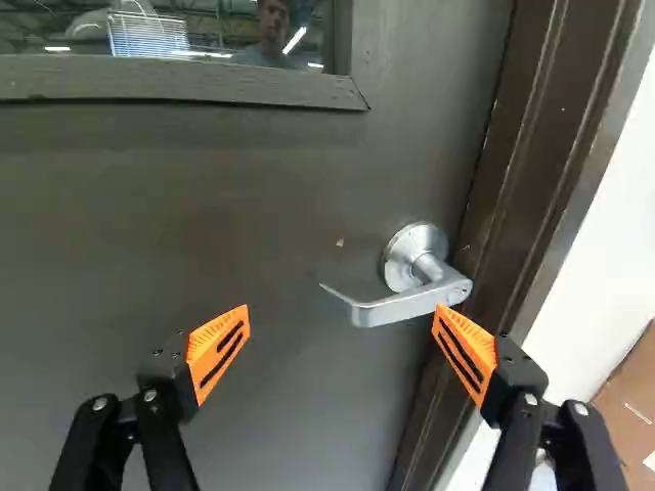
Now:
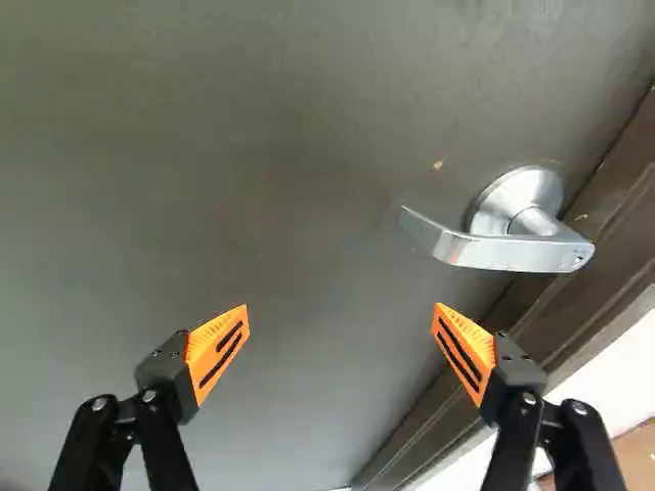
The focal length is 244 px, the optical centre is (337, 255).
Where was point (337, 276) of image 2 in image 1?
[285, 348]
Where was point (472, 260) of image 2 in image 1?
[381, 319]
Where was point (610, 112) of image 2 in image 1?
[460, 169]
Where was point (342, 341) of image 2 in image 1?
[310, 400]
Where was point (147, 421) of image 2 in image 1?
on the gripper
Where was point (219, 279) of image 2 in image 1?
hidden
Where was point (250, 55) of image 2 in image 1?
[153, 211]
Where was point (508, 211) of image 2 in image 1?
[408, 258]
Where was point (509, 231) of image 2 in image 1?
[413, 274]
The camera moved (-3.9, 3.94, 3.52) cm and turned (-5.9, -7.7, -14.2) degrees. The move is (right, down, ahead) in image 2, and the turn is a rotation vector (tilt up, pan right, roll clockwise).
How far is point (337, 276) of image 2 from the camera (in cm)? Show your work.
Match in image 1: (285, 348)
Lens distortion: small
Corrected for the turn = (285, 348) rotated by (5.9, 7.7, 14.2) degrees = (302, 308)
Shift in x = 302 − 337 = -35 px
Pixels from centre = 302 − 337 = -35 px
Depth = (focal length × move right − pixels from centre × move ahead) ÷ shift = (244 × (-3.9) − (-35) × 3.52) ÷ (-35) = (-951.6 − (-123.2)) ÷ (-35) = -828.4 ÷ (-35) = 23.7 cm
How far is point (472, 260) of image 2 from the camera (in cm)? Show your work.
Match in image 1: (381, 319)
Lens distortion: small
Corrected for the turn = (381, 319) rotated by (5.9, 7.7, 14.2) degrees = (400, 307)
Shift in x = 400 − 472 = -72 px
Pixels from centre = 400 − 337 = 63 px
Depth = (focal length × move right − pixels from centre × move ahead) ÷ shift = (244 × (-3.9) − 63 × 3.52) ÷ (-72) = (-951.6 − 221.76) ÷ (-72) = -1173.36 ÷ (-72) = 16.3 cm
